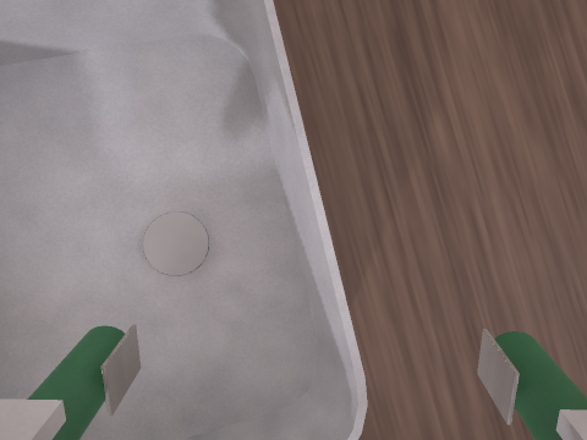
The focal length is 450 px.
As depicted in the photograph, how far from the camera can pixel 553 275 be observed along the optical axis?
0.531 ft

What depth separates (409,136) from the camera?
15.9 cm

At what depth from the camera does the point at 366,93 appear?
0.521 feet

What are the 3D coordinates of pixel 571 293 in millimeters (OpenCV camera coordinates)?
(100, 27, 162)

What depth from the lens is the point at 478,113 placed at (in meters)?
0.164

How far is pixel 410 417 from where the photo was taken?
15.1cm

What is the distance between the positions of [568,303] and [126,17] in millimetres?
175

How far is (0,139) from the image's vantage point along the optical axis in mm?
139

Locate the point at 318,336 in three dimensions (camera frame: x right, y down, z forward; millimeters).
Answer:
(8, 37, 142)

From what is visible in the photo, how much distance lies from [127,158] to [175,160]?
0.049ft

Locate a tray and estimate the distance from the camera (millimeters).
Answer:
[76, 194], 140 millimeters

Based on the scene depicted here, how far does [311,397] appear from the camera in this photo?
0.137 m

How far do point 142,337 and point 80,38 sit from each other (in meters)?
0.093

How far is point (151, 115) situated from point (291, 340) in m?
0.086

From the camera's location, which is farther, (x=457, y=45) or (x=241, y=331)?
(x=457, y=45)

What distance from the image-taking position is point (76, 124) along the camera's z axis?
0.466 ft
